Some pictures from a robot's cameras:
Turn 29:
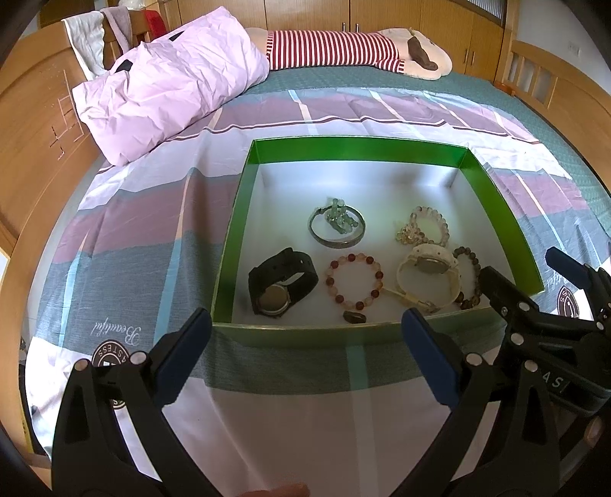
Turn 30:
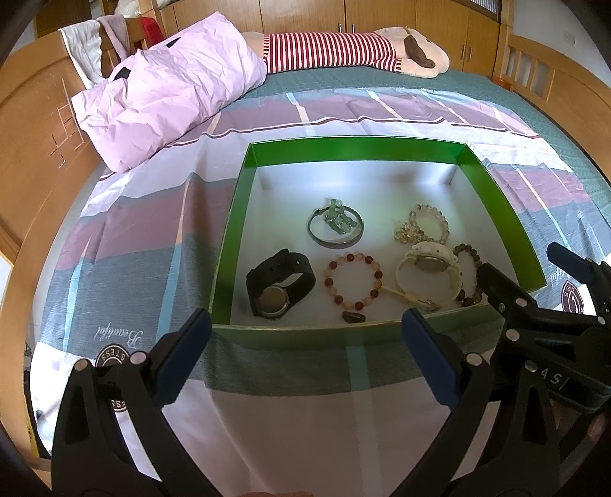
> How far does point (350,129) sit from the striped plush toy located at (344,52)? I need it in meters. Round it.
0.58m
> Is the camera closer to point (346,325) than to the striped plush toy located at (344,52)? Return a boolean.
true
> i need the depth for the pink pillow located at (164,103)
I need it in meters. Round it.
0.38m
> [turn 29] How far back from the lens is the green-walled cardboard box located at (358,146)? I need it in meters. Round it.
0.25m
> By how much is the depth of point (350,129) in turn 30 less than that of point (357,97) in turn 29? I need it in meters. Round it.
0.09m
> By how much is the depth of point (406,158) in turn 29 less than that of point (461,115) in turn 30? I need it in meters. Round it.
0.19m
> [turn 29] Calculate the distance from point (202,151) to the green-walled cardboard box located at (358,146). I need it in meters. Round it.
0.26m
